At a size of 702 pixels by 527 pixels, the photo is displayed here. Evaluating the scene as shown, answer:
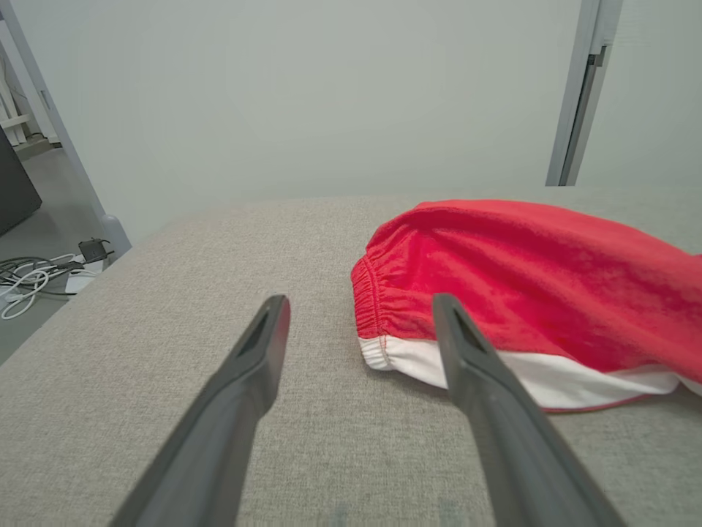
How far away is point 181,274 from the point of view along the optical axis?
1.094ft

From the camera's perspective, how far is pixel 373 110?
0.67 metres

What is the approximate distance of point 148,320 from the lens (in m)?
0.28

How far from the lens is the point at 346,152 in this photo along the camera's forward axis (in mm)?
714

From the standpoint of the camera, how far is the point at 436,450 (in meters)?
0.17

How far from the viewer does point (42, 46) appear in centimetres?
64.7

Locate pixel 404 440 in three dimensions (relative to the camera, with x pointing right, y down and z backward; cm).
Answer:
(2.7, 9.0, -17.4)

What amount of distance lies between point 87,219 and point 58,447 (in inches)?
60.33

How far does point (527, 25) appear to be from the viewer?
0.57 m

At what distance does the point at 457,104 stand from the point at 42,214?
68.33 inches

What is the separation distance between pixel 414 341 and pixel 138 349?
0.20 m

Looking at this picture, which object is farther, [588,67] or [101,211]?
[101,211]

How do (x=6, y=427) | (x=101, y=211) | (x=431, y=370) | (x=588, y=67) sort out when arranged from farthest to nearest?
(x=101, y=211) > (x=588, y=67) > (x=6, y=427) > (x=431, y=370)

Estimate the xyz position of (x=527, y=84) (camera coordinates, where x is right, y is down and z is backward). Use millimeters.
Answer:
(311, -316, -619)

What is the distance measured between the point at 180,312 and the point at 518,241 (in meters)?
0.25

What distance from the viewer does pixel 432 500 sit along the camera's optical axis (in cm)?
15.2

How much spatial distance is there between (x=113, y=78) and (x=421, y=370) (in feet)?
2.58

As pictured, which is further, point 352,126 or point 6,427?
point 352,126

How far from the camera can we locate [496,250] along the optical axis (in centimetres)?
20.4

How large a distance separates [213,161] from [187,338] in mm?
581

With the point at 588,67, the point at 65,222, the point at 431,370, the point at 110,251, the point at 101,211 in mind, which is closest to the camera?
the point at 431,370

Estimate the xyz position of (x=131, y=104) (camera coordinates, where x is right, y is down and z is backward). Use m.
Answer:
(-0.417, -0.302, -0.696)
